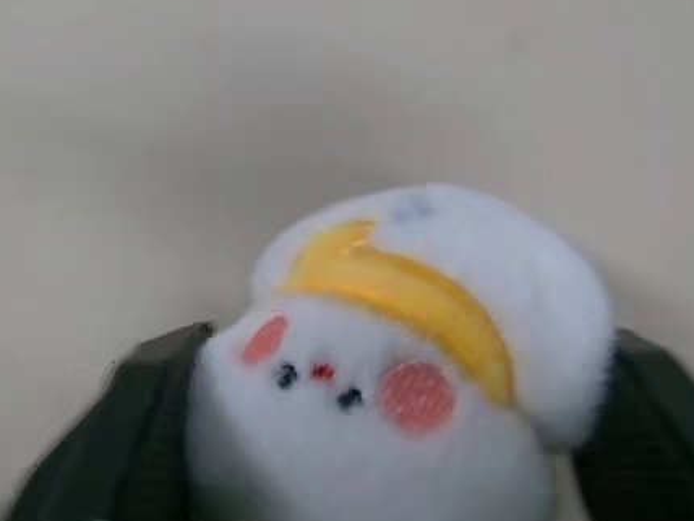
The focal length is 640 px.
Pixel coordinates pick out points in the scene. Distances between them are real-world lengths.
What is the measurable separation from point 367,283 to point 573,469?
41mm

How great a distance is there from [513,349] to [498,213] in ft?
0.070

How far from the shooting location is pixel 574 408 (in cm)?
8.0

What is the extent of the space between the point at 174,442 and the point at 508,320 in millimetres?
43

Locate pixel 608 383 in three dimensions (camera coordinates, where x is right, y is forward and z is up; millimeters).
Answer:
(33, 81, -16)

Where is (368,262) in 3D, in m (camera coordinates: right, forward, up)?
(0.003, 0.082, 0.000)

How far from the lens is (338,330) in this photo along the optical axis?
76 mm

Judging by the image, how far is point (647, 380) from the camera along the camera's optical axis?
75 mm

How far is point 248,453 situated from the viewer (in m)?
0.074

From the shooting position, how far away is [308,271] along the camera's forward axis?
0.280 feet

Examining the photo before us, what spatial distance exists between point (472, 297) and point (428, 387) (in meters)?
0.013

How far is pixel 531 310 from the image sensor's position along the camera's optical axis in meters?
0.080

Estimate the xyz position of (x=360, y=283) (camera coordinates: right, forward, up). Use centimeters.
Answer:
(0.2, 8.0, -0.3)

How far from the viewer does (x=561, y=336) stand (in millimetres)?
80

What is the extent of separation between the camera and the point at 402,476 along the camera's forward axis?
7.1 centimetres

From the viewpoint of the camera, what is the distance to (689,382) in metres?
0.076

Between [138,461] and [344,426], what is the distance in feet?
0.076

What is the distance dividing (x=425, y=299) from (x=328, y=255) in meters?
0.015
